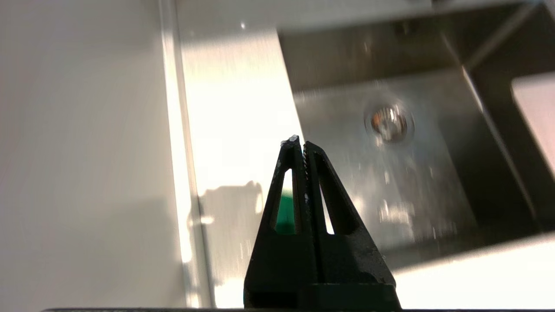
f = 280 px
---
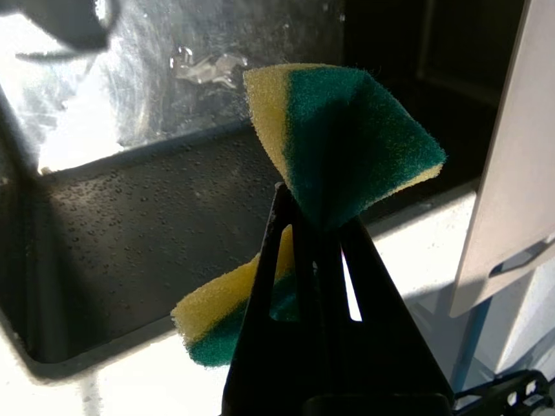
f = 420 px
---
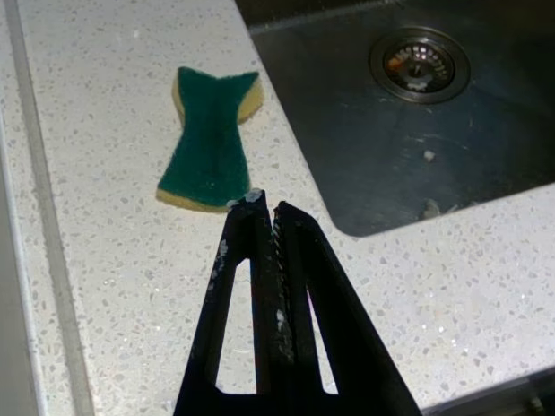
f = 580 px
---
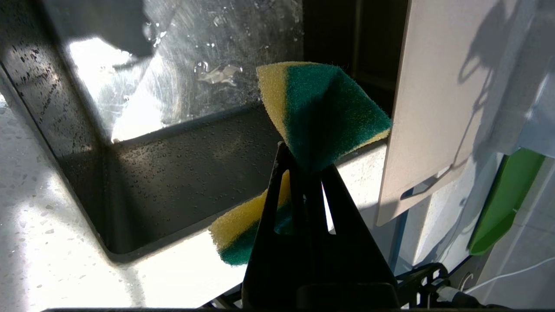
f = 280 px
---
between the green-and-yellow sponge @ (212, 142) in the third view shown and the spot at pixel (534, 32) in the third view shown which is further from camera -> the spot at pixel (534, 32) in the third view shown
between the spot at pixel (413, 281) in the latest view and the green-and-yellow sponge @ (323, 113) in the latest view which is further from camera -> the spot at pixel (413, 281) in the latest view
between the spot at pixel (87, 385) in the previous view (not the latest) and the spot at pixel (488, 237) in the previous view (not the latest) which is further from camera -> the spot at pixel (488, 237) in the previous view (not the latest)
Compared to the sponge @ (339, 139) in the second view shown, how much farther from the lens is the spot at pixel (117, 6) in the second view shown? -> 241 mm
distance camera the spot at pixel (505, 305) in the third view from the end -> 564 mm
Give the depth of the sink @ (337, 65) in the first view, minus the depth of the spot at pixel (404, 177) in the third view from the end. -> 484 mm
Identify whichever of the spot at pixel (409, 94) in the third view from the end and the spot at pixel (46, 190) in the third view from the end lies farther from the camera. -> the spot at pixel (409, 94) in the third view from the end
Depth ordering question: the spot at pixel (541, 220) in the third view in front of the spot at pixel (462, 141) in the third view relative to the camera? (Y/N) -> Y
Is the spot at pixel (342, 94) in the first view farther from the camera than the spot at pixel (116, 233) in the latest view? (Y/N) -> Y
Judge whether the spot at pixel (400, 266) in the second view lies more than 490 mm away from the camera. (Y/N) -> N
